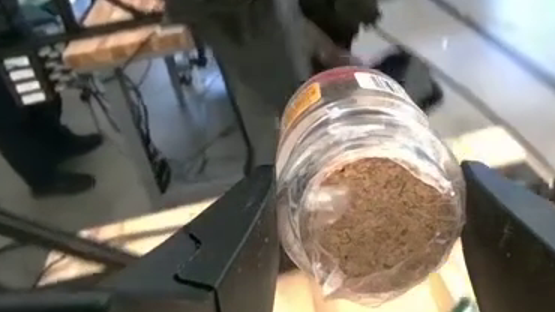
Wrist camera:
The move that takes the tool tip to the small spice jar, in its own frame, is zero centimetres to the left, one centimetre up and one centimetre back.
